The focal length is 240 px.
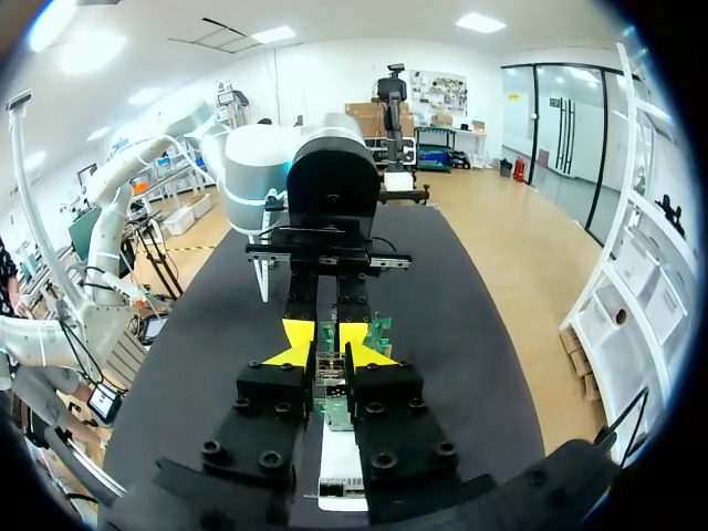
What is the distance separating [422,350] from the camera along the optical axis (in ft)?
1.065

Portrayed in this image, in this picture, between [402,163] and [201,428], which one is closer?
[201,428]

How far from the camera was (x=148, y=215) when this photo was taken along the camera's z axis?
3.656ft

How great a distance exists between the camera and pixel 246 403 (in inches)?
2.53

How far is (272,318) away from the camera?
0.408 meters

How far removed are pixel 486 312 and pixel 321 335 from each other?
0.986 feet

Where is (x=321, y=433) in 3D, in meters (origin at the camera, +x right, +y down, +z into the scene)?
(-0.022, 0.224, 0.236)

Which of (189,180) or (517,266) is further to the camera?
(189,180)

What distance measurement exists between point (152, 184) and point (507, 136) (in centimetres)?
621.3

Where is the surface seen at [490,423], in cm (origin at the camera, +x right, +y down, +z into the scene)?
(20.4, 22.2, 20.3)

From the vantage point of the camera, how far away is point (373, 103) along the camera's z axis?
287.3 cm

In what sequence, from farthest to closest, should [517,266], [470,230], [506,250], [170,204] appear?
[170,204] > [470,230] > [506,250] > [517,266]

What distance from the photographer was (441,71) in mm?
2846

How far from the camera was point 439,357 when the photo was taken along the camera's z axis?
30.7cm

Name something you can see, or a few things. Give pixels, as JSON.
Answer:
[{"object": "module", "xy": [329, 377]}]

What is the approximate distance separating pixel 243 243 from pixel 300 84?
3697mm

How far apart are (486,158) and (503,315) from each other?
4014 mm

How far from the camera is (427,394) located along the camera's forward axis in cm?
26.4
